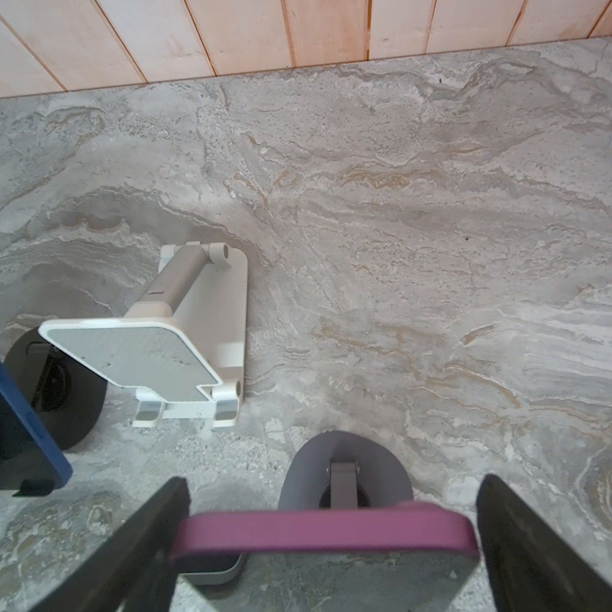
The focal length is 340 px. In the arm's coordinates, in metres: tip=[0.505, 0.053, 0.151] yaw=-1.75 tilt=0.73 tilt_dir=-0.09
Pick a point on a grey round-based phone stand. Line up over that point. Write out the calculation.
Grey round-based phone stand: pixel (311, 465)
Going straight down, the gripper lands at: (328, 495)
Gap right in the picture ≈ -0.021 m
Gap up in the picture ≈ -0.016 m, ignoring height (the point only appears above the landing spot because of the viewpoint)
Picture right, in the arm's axes = (cos(yaw), sin(yaw)) = (cos(-1.75), sin(-1.75)) = (-0.178, -0.984)
Picture up, in the arm's axes = (-sin(yaw), cos(yaw)) = (0.984, -0.178)
Move = gap right × picture right + gap up × picture up = -0.021 × (-0.178, -0.984) + (-0.016) × (0.984, -0.178) = (-0.012, 0.024) m
Goal = tip + move = (0.505, 0.053) + (-0.012, 0.024) = (0.493, 0.077) m
Distance to move = √((-0.012)² + 0.024²) = 0.027 m
Lined up already (within 0.02 m)? 0.027 ≥ 0.02, so no
